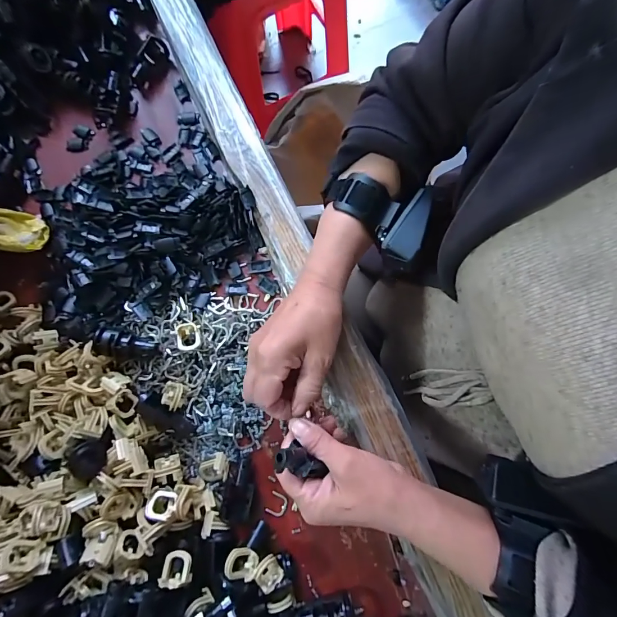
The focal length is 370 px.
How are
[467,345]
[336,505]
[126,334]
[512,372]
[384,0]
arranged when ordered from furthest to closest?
[384,0], [126,334], [467,345], [336,505], [512,372]

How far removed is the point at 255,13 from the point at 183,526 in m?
0.909

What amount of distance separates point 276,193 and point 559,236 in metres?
0.269

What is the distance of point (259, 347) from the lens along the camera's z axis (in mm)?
266

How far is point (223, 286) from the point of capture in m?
0.371

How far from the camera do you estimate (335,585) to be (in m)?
0.323

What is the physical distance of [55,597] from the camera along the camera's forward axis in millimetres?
288

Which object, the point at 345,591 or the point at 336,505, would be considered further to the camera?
the point at 345,591

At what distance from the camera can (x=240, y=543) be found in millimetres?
308

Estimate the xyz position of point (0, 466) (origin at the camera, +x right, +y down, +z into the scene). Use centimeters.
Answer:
(-28.2, 14.4, 33.5)

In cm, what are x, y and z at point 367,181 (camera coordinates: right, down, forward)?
(4.8, -10.2, 29.5)

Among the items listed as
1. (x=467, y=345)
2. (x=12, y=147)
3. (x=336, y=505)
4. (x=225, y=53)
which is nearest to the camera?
(x=336, y=505)

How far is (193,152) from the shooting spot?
0.405 meters

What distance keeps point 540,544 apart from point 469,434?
0.097m

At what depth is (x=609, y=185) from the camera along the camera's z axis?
154 millimetres

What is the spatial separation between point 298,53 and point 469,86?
128.7 cm

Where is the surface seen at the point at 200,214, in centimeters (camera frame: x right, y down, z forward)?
(-10.7, -9.4, 36.4)

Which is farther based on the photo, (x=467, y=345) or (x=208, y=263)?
(x=208, y=263)

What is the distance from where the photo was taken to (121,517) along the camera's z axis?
30.5 cm

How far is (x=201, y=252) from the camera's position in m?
0.370

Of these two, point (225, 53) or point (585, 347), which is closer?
point (585, 347)

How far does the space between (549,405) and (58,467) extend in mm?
379

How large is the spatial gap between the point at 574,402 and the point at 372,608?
27.0 cm
